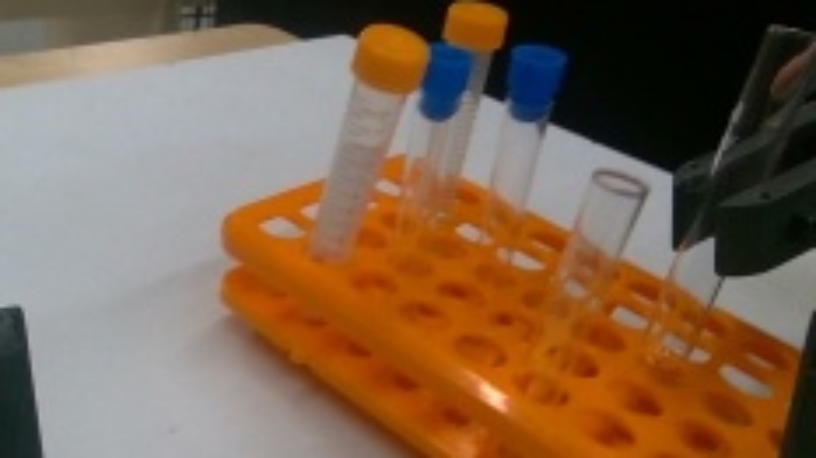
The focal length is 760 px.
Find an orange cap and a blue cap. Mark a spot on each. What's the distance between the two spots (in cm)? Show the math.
Orange cap: at (393, 50), depth ≈ 21.0 cm
Blue cap: at (537, 61), depth ≈ 22.8 cm
Difference in the image plane ≈ 4.5 cm
Depth difference = 22.8 - 21.0 = 1.8 cm
Distance = √(difference in the image plane² + depth difference²) = √(4.5² + 1.8²) = 4.8 cm
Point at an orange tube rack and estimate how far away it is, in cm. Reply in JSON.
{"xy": [621, 452], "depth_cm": 21.2}
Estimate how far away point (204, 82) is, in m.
0.522
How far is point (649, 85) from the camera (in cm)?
110.6
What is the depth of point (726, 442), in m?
0.226
